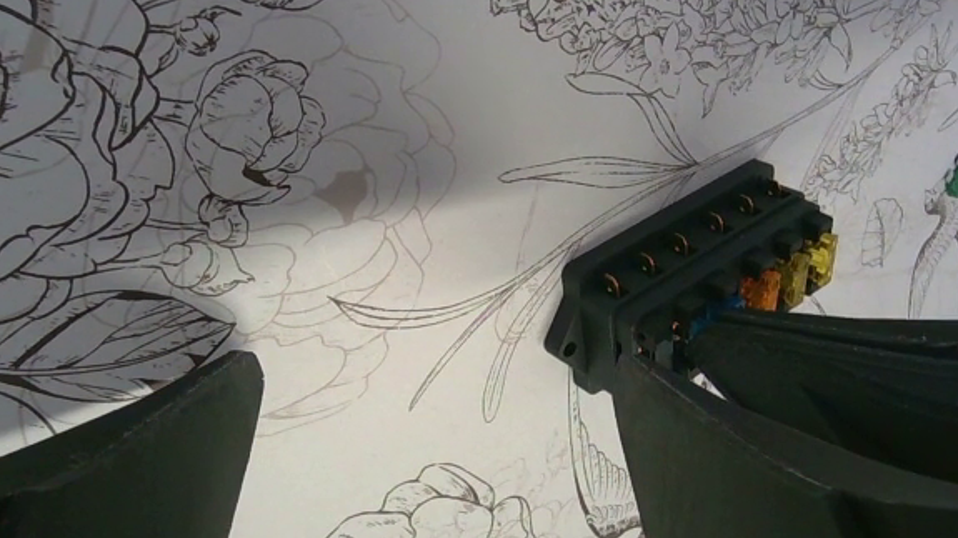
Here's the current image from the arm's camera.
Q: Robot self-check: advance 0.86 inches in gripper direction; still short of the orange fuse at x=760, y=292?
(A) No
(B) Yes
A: (B) Yes
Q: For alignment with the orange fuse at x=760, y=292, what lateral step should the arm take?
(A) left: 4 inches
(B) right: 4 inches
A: (B) right: 4 inches
